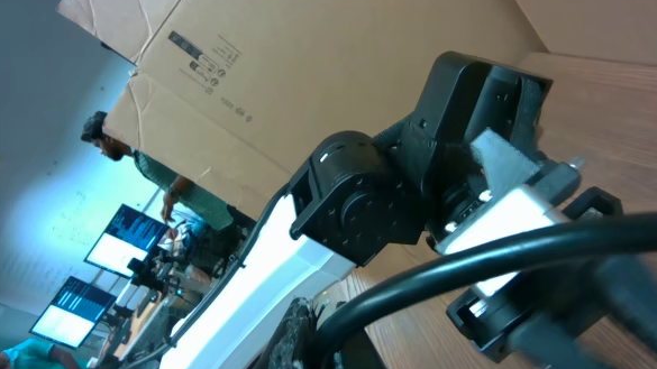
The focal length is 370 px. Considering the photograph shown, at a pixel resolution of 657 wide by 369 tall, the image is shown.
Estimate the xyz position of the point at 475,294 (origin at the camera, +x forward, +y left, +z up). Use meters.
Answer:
(0.187, -0.076, -0.057)

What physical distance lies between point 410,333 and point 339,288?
0.282 m

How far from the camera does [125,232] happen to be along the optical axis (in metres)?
3.377

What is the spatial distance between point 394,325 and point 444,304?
120 millimetres

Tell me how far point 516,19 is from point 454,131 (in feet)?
2.753

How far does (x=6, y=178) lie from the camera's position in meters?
3.535

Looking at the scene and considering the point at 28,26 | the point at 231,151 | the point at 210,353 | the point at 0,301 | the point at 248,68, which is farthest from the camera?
the point at 0,301

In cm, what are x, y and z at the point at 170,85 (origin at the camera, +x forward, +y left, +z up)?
(74.3, 32.3, 20.2)

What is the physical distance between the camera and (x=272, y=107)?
2.672ft

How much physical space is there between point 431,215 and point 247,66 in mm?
644

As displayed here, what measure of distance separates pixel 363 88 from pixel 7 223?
173.80 inches

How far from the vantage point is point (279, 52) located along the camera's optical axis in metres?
0.774

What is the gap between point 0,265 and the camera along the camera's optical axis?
12.413 feet

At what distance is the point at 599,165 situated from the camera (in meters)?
0.598

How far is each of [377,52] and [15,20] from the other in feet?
12.577

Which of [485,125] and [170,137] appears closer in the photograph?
[485,125]

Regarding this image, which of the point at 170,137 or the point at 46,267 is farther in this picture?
the point at 46,267

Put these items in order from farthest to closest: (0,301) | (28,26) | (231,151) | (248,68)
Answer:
(0,301) → (28,26) → (231,151) → (248,68)

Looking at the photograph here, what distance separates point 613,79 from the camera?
2.190 feet

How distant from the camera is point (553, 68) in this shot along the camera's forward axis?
798mm

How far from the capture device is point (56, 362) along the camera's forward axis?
2.893 meters

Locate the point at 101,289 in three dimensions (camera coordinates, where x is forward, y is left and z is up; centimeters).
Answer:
(340.1, 213.0, -99.1)

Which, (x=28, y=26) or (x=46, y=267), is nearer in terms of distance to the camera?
(x=28, y=26)
